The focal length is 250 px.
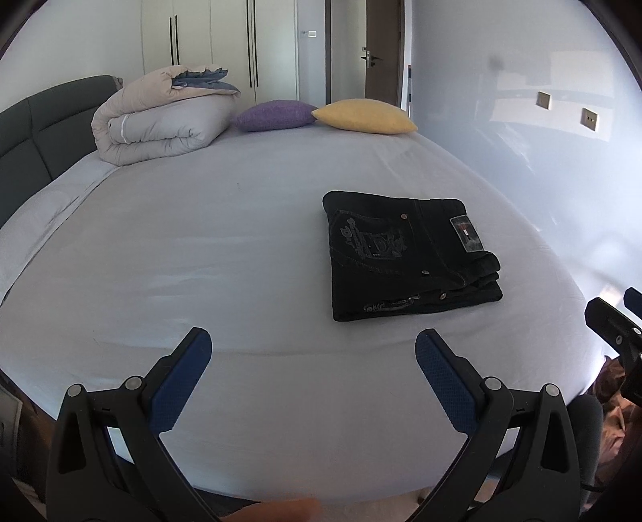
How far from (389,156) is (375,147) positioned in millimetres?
87

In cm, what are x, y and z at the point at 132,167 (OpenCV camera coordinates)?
(-73.8, -38.1, 74.8)

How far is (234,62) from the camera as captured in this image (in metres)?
1.762

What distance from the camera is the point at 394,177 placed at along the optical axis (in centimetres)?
53.7

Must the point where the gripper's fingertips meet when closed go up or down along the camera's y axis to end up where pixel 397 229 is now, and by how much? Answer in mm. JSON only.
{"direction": "up", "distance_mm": 83}

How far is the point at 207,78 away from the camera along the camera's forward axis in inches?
30.15

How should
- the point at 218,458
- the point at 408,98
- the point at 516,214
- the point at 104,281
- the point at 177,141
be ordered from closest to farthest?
the point at 218,458 → the point at 104,281 → the point at 516,214 → the point at 177,141 → the point at 408,98

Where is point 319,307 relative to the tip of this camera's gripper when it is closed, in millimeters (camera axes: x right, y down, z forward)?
(6, 18, 150)

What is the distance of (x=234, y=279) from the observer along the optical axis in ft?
1.033

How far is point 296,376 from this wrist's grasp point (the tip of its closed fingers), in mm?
118

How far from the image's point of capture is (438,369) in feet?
0.286

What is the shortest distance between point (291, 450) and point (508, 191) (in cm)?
180.0

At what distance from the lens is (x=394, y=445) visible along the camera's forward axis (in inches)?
6.52

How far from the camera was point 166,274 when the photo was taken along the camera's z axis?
12.84 inches

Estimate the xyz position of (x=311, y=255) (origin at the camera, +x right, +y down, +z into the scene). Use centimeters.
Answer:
(-0.4, -0.8, 34.6)

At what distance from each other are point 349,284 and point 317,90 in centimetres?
278.4

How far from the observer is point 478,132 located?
4.533 ft

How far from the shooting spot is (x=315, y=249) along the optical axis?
354 mm

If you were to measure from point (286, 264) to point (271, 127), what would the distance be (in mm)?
800

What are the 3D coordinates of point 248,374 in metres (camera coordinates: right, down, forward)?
(-0.065, 0.112, 0.220)

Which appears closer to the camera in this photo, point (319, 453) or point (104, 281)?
point (319, 453)

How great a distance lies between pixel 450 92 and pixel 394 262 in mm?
2221

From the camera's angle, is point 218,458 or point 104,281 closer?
point 218,458

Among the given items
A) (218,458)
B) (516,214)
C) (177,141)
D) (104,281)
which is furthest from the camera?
(177,141)

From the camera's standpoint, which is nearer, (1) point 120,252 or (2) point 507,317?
(2) point 507,317

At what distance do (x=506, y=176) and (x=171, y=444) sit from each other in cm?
192.3

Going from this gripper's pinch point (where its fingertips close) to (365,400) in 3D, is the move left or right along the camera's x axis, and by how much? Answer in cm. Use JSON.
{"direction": "right", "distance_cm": 4.8}
